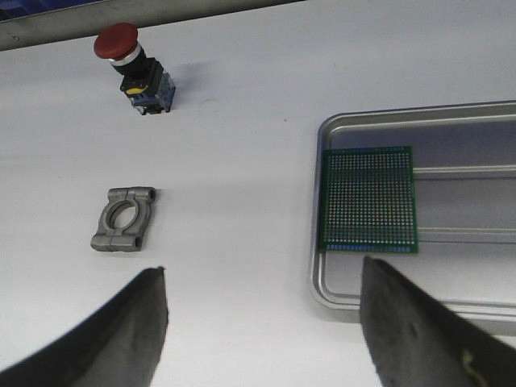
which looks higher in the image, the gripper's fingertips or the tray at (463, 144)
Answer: The tray at (463, 144).
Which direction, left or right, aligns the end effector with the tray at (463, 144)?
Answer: Right.
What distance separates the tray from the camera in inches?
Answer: About 10.7 inches.
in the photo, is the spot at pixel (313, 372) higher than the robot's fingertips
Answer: No.
